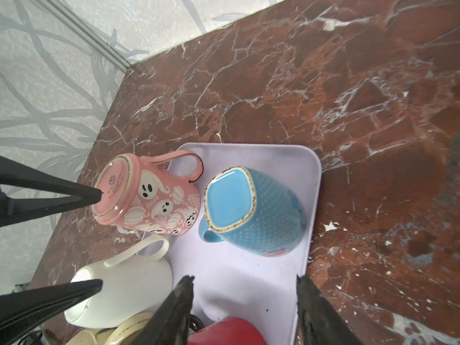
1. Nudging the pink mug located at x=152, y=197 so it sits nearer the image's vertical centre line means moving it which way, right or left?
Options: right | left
right
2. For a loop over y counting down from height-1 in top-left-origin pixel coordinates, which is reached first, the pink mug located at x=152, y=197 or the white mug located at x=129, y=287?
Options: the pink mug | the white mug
the white mug
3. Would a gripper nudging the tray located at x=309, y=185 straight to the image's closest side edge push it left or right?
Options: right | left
right
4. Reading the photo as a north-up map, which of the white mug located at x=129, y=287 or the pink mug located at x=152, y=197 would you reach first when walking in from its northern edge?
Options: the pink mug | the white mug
the pink mug
